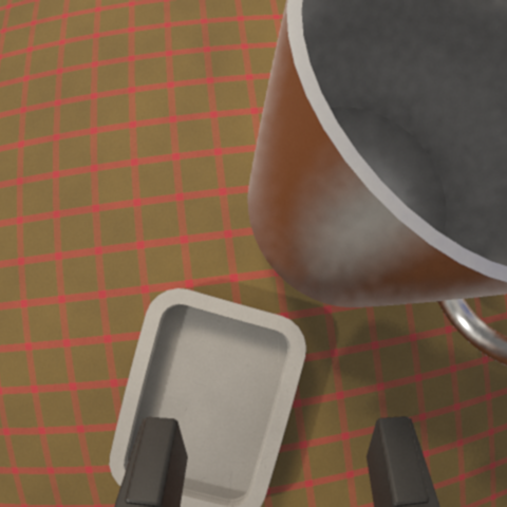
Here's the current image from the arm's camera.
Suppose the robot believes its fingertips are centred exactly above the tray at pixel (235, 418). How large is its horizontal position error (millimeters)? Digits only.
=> 21
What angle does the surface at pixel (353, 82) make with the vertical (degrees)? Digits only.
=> 1
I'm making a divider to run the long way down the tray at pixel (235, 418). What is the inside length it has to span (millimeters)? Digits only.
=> 73
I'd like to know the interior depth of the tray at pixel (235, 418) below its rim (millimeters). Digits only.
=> 8
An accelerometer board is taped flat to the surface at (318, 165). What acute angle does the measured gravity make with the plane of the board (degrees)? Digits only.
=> 0
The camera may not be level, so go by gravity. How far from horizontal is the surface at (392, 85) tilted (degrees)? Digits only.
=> 89
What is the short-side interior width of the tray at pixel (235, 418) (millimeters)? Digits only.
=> 51
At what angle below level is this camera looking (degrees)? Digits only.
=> 80
